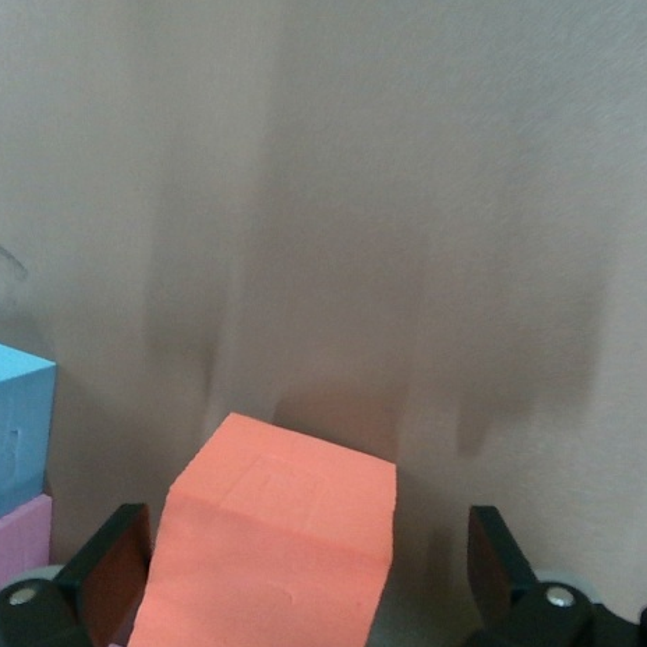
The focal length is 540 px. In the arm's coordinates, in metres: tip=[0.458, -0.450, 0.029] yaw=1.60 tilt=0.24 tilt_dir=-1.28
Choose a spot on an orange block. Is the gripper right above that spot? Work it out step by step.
Orange block: at (272, 557)
Going straight down, the gripper lands at: (309, 536)
Offset right in the image ≈ -0.001 m
Offset up in the image ≈ 0.012 m, ignoring height (the point only appears below the landing spot because of the viewpoint)
Image right, in the arm's axes = (cos(yaw), sin(yaw)) = (cos(1.60), sin(1.60)) = (-0.029, 1.000)
Image up, in the arm's axes = (-sin(yaw), cos(yaw)) = (-1.000, -0.029)
Move = offset right * image right + offset up * image up = -0.001 * (-0.029, 1.000) + 0.012 * (-1.000, -0.029) = (-0.012, -0.001) m
Goal = tip + move = (0.458, -0.450) + (-0.012, -0.001) = (0.446, -0.451) m
Distance to move = sqrt((-0.012)^2 + (-0.001)^2) = 0.012 m
Lined up (within 0.02 m)? 0.012 < 0.02, so yes
